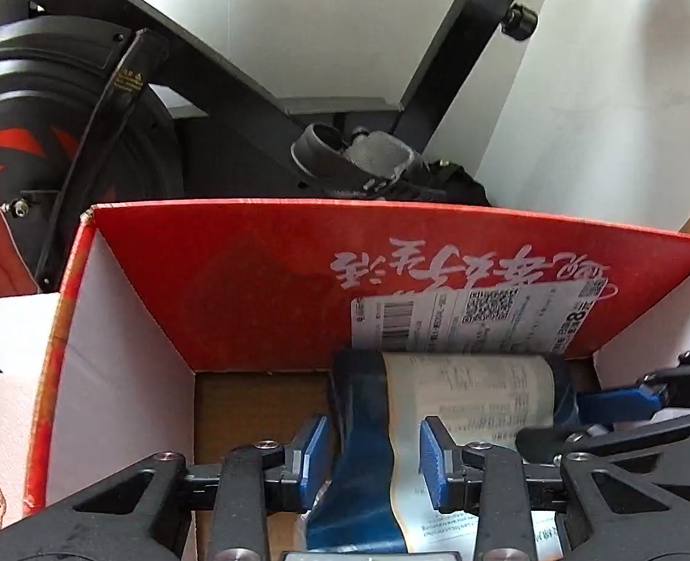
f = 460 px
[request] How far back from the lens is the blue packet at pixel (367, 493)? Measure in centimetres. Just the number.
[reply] 17.0
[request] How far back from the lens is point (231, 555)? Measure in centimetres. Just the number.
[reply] 6.0
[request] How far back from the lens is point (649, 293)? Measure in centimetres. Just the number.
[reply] 21.7
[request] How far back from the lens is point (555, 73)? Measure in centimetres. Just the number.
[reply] 72.8
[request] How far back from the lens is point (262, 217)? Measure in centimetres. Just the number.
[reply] 15.6
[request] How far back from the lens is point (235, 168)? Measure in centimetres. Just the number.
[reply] 66.9
